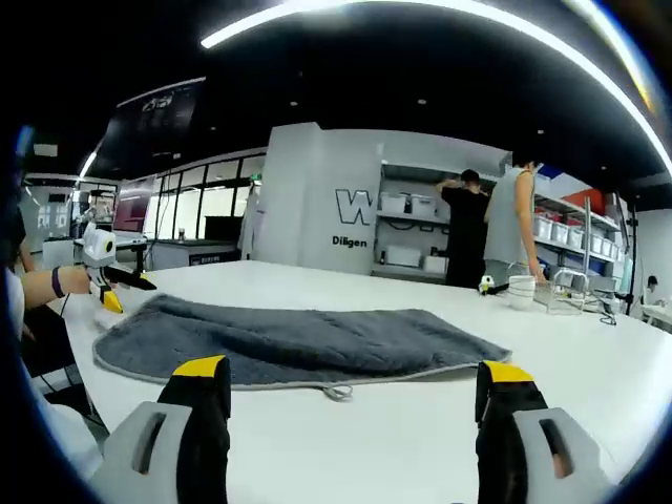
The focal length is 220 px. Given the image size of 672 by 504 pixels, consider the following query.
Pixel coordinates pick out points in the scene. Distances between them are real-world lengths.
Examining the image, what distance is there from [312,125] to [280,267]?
2.427m

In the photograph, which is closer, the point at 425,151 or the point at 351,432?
the point at 351,432

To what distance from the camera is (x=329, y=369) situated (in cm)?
26.7

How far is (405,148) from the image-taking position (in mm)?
2674

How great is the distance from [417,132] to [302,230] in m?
2.126

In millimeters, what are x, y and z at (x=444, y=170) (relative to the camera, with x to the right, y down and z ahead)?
(1021, -973, 2063)

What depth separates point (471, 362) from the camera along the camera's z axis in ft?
0.895

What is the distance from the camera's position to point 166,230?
12.923 ft

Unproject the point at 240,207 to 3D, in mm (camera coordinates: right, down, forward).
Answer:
(-1941, -990, 3595)

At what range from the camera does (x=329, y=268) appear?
2949 millimetres

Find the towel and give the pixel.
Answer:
[306,342]

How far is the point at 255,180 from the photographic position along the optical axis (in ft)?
11.478

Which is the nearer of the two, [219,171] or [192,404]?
[192,404]

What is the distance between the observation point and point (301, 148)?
8.899 ft

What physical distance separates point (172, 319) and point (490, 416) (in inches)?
17.72

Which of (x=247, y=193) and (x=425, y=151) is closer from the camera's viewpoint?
(x=425, y=151)

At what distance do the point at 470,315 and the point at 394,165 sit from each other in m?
1.967

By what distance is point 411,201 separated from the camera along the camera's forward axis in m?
2.320
